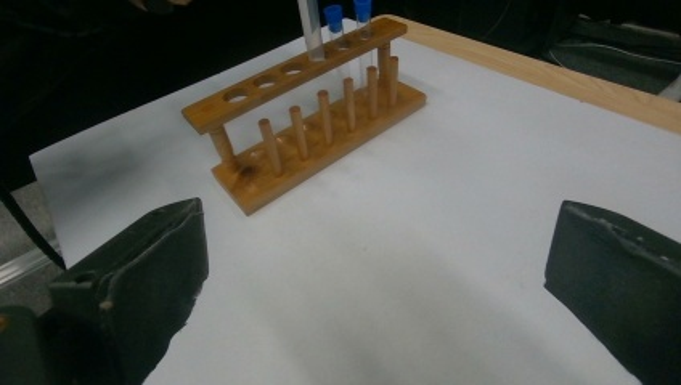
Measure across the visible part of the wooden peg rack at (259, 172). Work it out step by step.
Actual size ≈ 19.9 cm
Edges: (222, 158), (397, 71)
Apparent size = sqrt((397 - 222)^2 + (158 - 71)^2) = 195 px
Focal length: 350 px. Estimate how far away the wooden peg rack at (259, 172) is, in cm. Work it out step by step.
Distance = focal length * actual size / apparent size = 350 * 19.9 / 195 = 35.7 cm
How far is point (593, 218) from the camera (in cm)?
7.3
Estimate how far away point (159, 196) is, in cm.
34.4
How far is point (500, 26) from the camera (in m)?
1.39
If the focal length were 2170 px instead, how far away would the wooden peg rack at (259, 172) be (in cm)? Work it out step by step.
Distance = focal length * actual size / apparent size = 2170 * 19.9 / 195 = 221.5 cm
